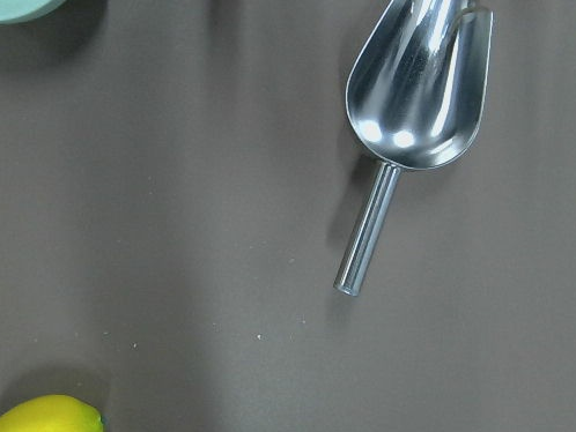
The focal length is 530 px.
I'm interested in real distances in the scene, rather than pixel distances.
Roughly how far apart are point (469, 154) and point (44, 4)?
322 millimetres

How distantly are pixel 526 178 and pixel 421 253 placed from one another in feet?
0.33

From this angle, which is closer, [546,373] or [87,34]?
[87,34]

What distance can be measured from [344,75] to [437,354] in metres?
0.23

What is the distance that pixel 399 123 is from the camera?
0.39 meters

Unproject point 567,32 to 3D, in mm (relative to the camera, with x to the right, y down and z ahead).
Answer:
(214, -141, 418)

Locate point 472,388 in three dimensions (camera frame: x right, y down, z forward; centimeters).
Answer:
(14.6, 13.7, 43.6)

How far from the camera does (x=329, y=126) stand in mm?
412

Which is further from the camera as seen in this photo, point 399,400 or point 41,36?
point 399,400

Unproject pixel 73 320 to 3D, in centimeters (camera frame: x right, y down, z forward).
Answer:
(-16.7, 8.2, 41.1)

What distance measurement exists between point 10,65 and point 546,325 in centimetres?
46.2

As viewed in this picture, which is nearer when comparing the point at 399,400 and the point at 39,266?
the point at 39,266

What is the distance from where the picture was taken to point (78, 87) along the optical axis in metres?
0.40

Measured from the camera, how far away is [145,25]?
0.40 meters

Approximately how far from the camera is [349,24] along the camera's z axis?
407mm

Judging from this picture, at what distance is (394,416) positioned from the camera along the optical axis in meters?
0.43

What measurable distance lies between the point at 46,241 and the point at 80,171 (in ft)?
0.20

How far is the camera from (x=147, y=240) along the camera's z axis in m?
0.41

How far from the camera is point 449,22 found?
0.40 metres

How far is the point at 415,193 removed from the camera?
0.42 meters

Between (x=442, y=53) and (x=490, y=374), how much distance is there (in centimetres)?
25.3
